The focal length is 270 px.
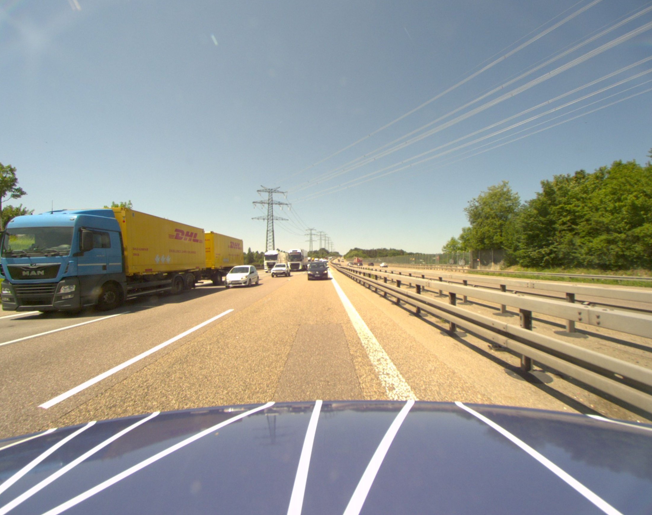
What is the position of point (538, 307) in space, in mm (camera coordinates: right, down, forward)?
(5088, 1213, 6632)

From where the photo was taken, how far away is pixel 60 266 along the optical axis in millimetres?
8207

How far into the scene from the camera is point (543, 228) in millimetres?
32859

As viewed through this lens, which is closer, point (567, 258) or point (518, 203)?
point (567, 258)

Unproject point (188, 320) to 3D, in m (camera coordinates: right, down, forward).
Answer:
(-4.23, 1.94, 8.15)

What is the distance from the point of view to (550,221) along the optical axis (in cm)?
3292

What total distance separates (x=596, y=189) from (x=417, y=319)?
37.9 m

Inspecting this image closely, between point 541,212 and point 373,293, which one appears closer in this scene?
point 373,293

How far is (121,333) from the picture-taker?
264 inches

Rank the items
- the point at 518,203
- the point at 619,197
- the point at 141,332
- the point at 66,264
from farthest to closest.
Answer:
the point at 518,203, the point at 619,197, the point at 66,264, the point at 141,332

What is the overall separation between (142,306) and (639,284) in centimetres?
3282

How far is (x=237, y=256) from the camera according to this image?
24718 millimetres

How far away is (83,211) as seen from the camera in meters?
10.5

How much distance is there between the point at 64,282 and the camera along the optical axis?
829cm

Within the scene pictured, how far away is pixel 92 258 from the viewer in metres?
9.03

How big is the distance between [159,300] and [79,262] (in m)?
4.83

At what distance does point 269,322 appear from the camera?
7.63 metres

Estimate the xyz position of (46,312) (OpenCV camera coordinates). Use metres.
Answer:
(-8.74, 1.72, 8.19)

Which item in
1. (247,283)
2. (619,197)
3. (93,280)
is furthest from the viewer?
(619,197)

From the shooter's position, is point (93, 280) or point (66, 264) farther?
point (93, 280)

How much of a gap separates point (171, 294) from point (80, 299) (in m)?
5.53

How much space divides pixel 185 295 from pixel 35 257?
739cm

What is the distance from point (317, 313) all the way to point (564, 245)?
3449 cm
